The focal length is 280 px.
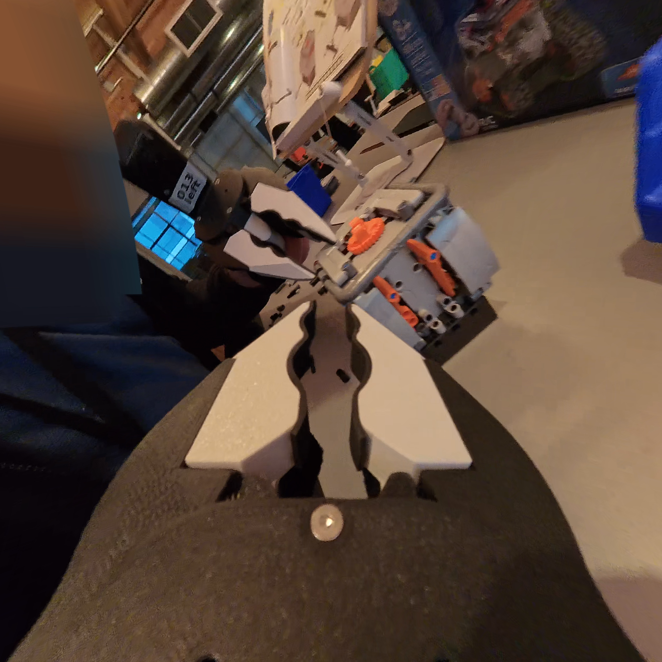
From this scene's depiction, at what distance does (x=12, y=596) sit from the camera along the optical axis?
0.157 metres

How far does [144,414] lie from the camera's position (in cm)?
25.9

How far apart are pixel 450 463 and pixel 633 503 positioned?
114mm

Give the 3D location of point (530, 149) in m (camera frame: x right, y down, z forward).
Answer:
(0.205, -0.186, 0.285)

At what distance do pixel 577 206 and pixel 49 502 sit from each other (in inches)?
16.78

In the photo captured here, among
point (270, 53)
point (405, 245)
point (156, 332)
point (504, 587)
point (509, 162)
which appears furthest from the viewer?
point (270, 53)

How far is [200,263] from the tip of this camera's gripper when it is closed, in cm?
548.5

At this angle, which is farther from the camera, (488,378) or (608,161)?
(608,161)

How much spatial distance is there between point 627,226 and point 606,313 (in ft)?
0.222

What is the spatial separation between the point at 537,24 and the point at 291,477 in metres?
0.432

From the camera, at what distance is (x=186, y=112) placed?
4.802 metres

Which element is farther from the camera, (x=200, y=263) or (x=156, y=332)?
(x=200, y=263)

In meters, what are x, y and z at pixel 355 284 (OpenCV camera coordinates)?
(0.014, -0.026, 0.154)

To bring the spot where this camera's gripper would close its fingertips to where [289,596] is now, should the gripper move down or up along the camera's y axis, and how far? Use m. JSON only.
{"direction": "down", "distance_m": 0.054}

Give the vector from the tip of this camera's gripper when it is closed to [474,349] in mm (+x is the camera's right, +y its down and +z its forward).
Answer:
(103, 28, 48)

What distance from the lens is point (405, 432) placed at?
2.76 inches

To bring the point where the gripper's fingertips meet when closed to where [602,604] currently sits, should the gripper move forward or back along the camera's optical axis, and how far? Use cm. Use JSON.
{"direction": "back", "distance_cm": 10.9}

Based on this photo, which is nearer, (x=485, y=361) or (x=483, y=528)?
(x=483, y=528)

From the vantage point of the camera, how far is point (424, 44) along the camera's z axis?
326mm

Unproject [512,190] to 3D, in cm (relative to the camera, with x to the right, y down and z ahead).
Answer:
(17.6, -13.7, 26.9)

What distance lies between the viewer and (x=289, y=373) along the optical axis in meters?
0.087

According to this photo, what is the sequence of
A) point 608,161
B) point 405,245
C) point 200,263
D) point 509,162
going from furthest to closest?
point 200,263, point 509,162, point 608,161, point 405,245

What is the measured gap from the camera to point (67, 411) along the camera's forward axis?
21.3cm

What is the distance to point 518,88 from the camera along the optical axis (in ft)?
0.946

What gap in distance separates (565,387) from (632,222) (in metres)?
0.119

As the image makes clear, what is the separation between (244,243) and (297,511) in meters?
0.237

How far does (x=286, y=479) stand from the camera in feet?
0.761
